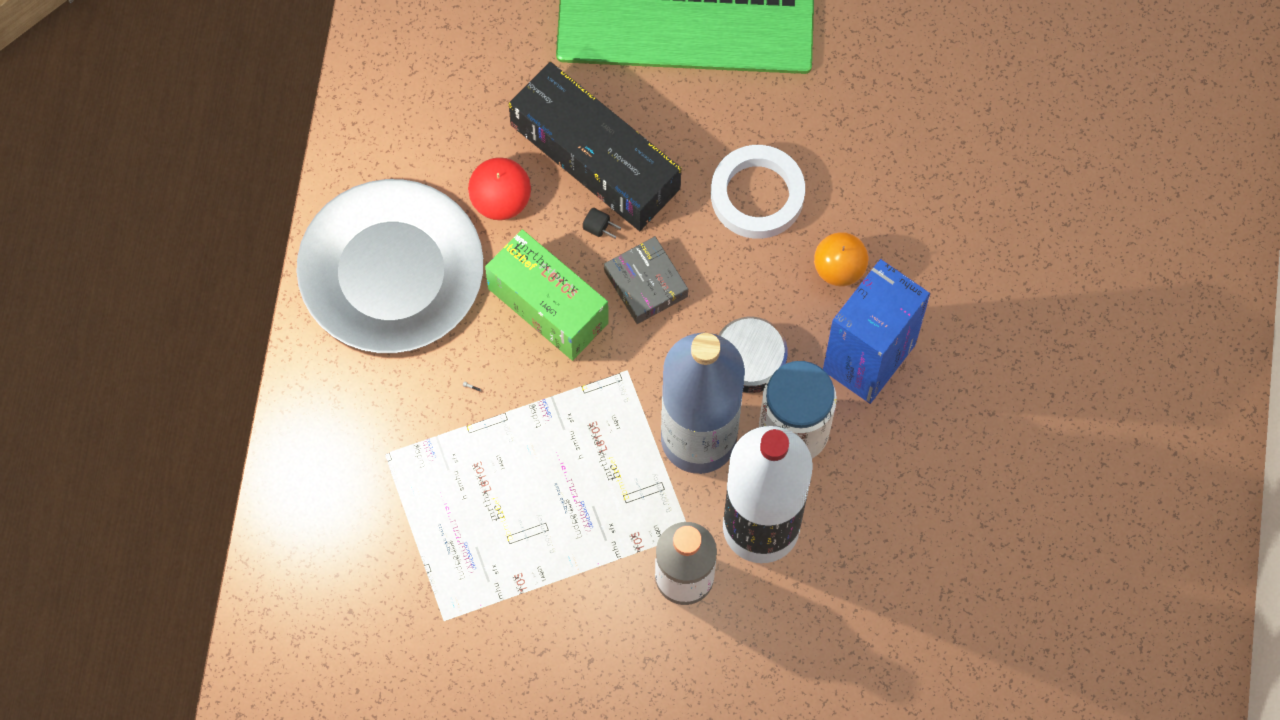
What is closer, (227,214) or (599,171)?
(599,171)

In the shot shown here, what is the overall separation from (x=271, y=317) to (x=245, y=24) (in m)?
0.487

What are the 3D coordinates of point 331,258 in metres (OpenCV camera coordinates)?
(-0.363, -0.119, 3.305)

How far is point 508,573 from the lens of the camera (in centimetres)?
318.6

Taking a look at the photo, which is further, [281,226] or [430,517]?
[281,226]

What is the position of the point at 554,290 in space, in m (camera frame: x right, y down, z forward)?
(-0.098, -0.080, 3.220)

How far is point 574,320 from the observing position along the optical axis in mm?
3208

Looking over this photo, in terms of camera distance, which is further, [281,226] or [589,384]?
[281,226]

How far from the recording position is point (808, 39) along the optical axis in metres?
3.397

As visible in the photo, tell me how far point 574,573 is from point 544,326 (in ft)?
0.947

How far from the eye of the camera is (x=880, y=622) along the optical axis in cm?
316.9

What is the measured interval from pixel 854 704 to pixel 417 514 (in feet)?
1.773

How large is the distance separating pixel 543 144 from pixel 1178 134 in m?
0.762

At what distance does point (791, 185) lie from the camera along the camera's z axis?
3321 millimetres

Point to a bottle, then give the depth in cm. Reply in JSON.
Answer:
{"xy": [685, 563], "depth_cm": 305.9}

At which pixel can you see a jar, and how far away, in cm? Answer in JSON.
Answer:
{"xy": [800, 403], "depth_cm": 311.1}

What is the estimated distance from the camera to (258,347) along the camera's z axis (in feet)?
13.685

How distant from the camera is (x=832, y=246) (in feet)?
10.696

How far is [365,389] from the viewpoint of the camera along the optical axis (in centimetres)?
325.9
